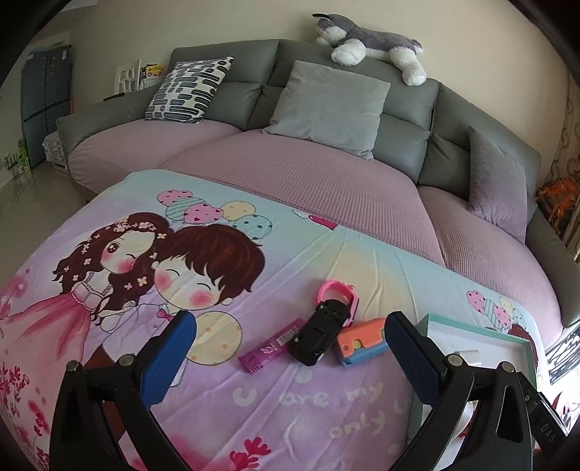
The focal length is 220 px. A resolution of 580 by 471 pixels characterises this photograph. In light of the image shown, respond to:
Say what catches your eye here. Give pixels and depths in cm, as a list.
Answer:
- sofa (326, 174): 53.5 cm
- cartoon-print cloth (254, 417): 15.6 cm

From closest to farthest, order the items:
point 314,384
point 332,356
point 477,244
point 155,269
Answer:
point 314,384 < point 332,356 < point 155,269 < point 477,244

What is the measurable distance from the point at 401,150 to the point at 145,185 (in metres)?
0.874

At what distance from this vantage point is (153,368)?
0.062m

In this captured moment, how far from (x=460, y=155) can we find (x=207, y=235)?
3.258ft

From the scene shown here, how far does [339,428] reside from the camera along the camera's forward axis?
0.157m

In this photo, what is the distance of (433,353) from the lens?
0.221 feet

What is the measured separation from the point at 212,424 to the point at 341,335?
0.153 meters

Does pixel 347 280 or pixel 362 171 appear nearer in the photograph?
pixel 347 280

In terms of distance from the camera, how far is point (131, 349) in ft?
0.560

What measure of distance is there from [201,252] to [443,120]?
1.078 m

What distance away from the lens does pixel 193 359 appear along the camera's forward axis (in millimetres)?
184

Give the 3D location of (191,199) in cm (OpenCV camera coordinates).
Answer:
(-17.0, -8.7, 35.8)

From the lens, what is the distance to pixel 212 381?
17.3cm

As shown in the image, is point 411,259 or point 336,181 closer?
point 411,259

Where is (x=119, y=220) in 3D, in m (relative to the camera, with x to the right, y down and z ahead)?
(-0.274, -0.047, 0.282)

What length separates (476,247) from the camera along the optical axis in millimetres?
438

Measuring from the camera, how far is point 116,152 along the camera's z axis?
22.01 inches
